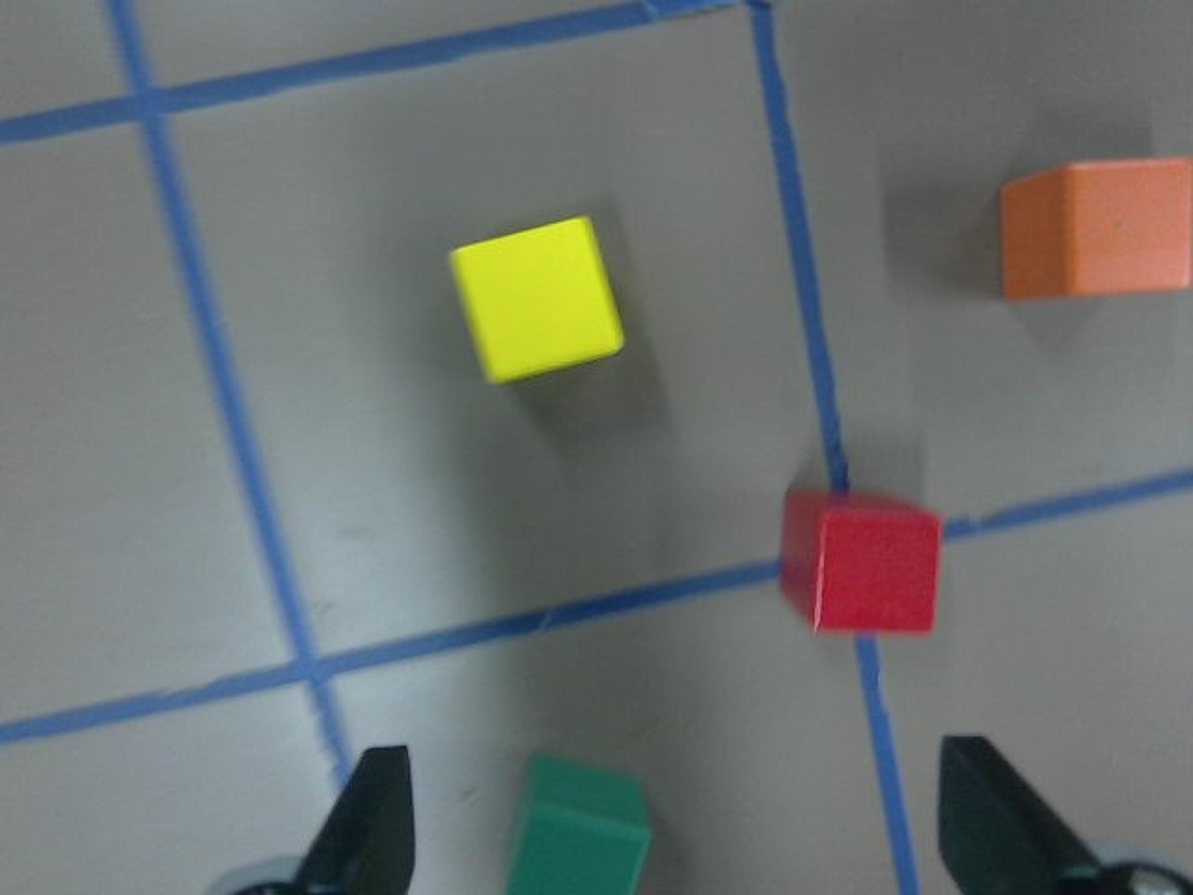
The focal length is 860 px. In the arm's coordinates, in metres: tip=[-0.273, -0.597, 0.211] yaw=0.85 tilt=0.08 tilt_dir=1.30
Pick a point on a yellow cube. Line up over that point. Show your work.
Yellow cube: pixel (535, 293)
Where the gripper would land: (596, 547)
Error right in the picture ≈ -0.022 m
Error up in the picture ≈ 0.103 m
Picture right, in the arm's axes = (cos(yaw), sin(yaw)) = (cos(0.85), sin(0.85)) = (0.660, 0.751)
Picture up, in the arm's axes = (-sin(yaw), cos(yaw)) = (-0.751, 0.660)
Move = error right × picture right + error up × picture up = -0.022 × (0.660, 0.751) + 0.103 × (-0.751, 0.660) = (-0.092, 0.051) m
Goal = tip + move = (-0.273, -0.597) + (-0.092, 0.051) = (-0.365, -0.546) m
Distance to move = √((-0.092)² + 0.051²) = 0.105 m
Lined up to begin with (within 0.02 m)? 0.105 ≥ 0.02, so no
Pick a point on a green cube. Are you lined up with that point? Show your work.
Green cube: pixel (582, 839)
Where the gripper would land: (596, 547)
Error right in the picture ≈ -0.011 m
Error up in the picture ≈ -0.107 m
Picture right, in the arm's axes = (cos(yaw), sin(yaw)) = (cos(0.85), sin(0.85)) = (0.660, 0.751)
Picture up, in the arm's axes = (-sin(yaw), cos(yaw)) = (-0.751, 0.660)
Move = error right × picture right + error up × picture up = -0.011 × (0.660, 0.751) + (-0.107) × (-0.751, 0.660) = (0.073, -0.079) m
Goal = tip + move = (-0.273, -0.597) + (0.073, -0.079) = (-0.200, -0.676) m
Distance to move = √(0.073² + (-0.079)²) = 0.108 m
Lined up (within 0.02 m)? 0.108 ≥ 0.02, so no
